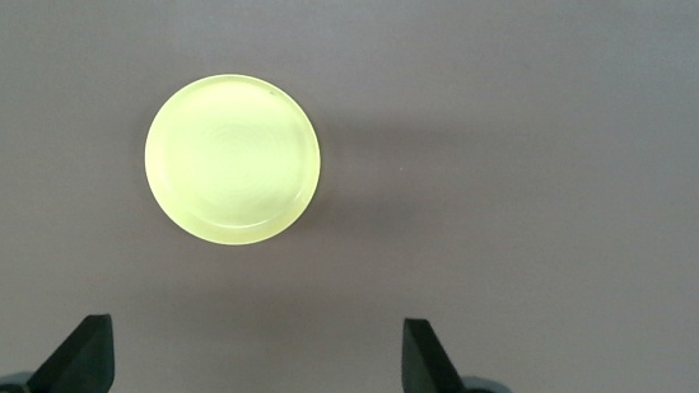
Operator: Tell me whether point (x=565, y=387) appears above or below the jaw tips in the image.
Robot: In the image, point (x=565, y=387) is below the jaw tips.
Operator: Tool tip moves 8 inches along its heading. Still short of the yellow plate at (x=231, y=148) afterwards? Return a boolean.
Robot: True
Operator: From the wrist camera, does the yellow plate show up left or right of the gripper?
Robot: From what I can see, left.
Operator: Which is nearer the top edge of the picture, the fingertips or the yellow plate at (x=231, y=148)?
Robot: The yellow plate at (x=231, y=148) is closer to the top edge than the fingertips.
